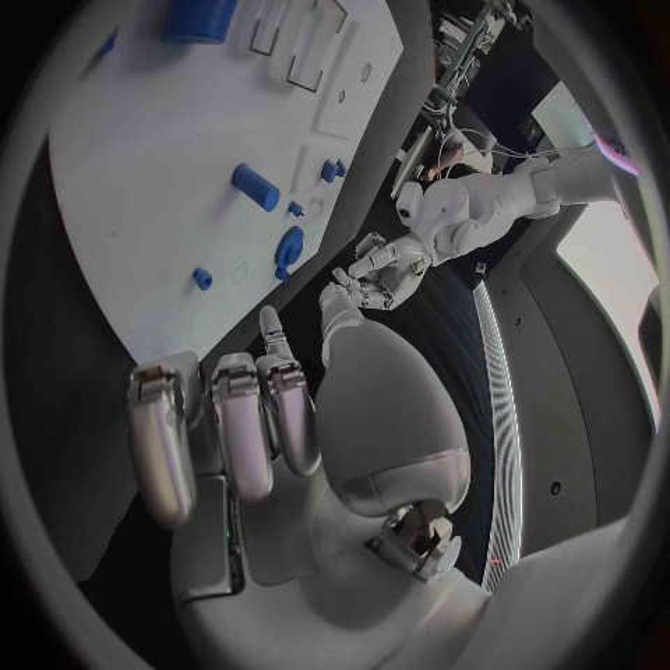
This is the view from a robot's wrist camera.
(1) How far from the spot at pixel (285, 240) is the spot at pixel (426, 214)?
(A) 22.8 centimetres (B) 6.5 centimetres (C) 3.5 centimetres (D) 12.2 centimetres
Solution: A
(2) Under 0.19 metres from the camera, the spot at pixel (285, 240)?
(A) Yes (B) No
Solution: B
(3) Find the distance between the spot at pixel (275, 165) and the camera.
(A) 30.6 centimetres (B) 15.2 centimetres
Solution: B
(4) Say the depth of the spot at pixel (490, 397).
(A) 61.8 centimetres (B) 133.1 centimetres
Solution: B
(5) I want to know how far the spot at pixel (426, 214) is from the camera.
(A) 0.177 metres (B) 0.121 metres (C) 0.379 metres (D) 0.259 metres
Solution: D
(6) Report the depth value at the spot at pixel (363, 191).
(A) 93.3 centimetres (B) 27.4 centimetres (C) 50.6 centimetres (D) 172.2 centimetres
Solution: C
